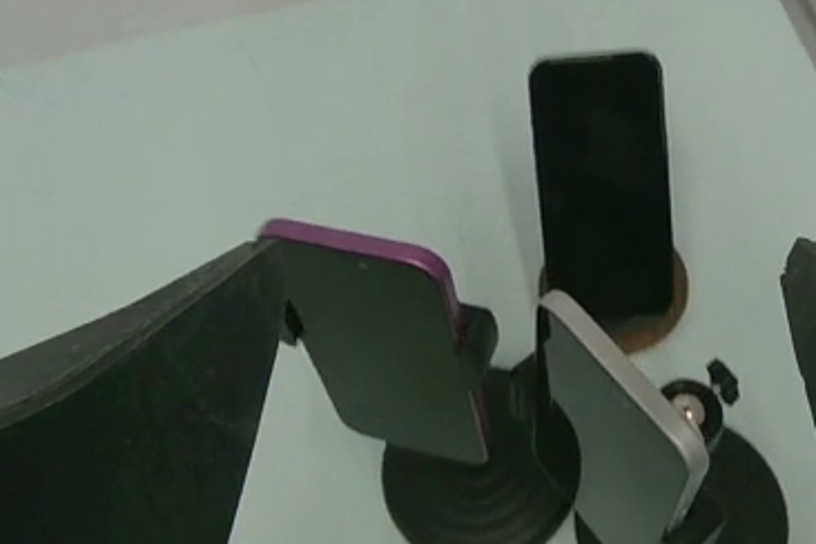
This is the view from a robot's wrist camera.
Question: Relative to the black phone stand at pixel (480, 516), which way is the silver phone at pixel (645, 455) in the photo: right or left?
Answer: Right.

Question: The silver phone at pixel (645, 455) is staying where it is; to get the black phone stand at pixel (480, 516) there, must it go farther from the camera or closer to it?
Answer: Closer.

